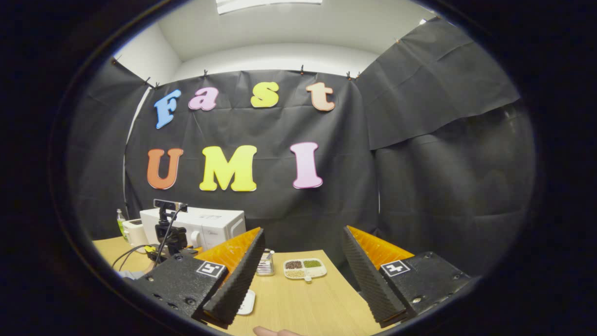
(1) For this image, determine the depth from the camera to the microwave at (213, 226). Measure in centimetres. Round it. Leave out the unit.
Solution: 43
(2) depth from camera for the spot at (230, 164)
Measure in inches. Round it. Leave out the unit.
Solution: 35
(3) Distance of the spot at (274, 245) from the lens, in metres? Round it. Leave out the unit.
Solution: 0.86
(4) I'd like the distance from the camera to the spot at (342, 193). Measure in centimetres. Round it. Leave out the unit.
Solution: 96
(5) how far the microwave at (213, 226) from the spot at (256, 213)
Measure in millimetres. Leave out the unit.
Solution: 453
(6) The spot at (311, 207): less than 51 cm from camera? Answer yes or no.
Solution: No.
